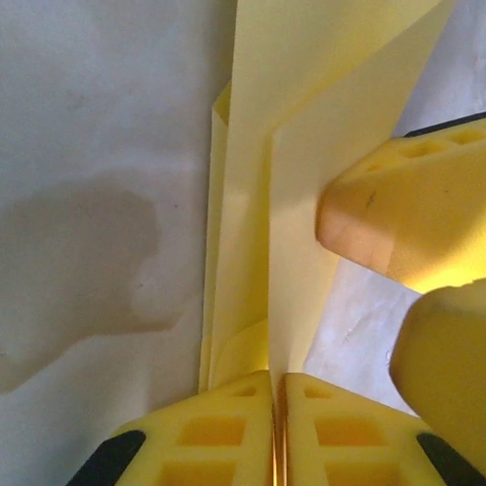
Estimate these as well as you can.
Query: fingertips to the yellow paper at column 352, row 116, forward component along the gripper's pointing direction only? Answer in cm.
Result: 3.6 cm
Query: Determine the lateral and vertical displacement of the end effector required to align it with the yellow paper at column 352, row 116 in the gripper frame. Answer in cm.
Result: 1.8 cm to the right, 5.7 cm up
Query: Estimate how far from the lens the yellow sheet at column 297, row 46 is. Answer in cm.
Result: 8.2 cm
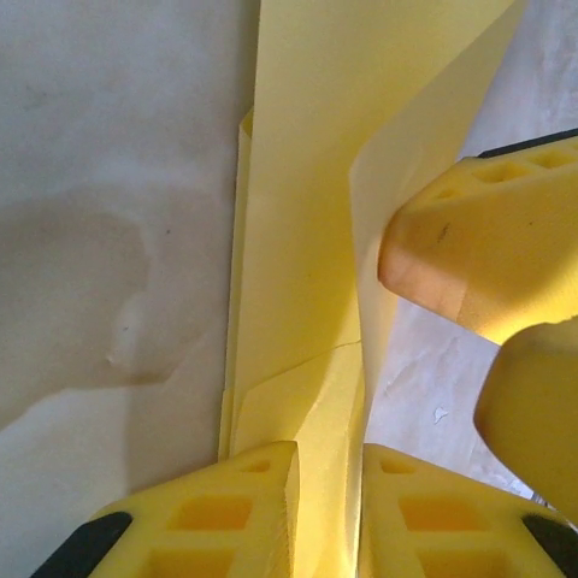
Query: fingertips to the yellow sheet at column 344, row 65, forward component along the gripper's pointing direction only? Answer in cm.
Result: 3.1 cm
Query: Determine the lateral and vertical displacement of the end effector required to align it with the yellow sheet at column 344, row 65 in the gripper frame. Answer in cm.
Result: 0.3 cm to the right, 7.1 cm up
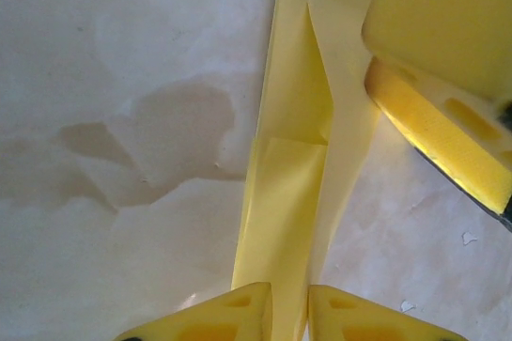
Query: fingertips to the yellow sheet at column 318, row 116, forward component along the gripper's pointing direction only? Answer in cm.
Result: 4.0 cm
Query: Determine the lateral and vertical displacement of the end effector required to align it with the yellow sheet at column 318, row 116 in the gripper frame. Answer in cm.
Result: 0.8 cm to the right, 3.6 cm up
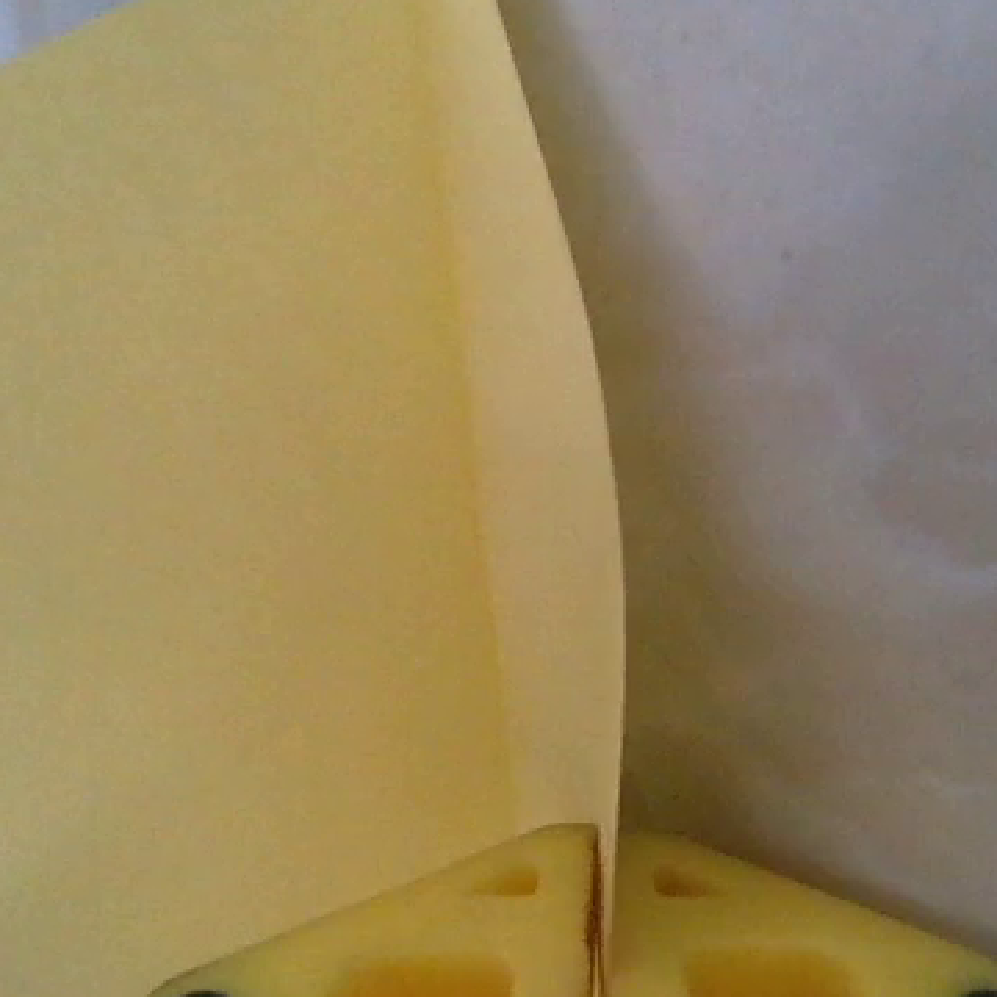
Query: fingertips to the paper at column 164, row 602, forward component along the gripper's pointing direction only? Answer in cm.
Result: 1.3 cm
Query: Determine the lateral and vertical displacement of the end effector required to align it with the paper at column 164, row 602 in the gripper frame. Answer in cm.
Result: 3.9 cm to the left, 2.0 cm up
